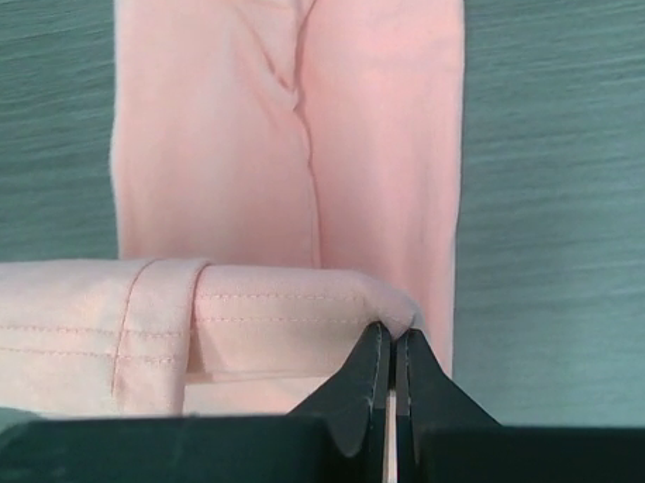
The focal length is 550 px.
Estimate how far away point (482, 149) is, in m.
0.291
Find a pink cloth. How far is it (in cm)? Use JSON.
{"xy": [287, 104], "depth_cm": 30.5}
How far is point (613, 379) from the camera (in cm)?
28.0
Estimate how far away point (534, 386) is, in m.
0.286
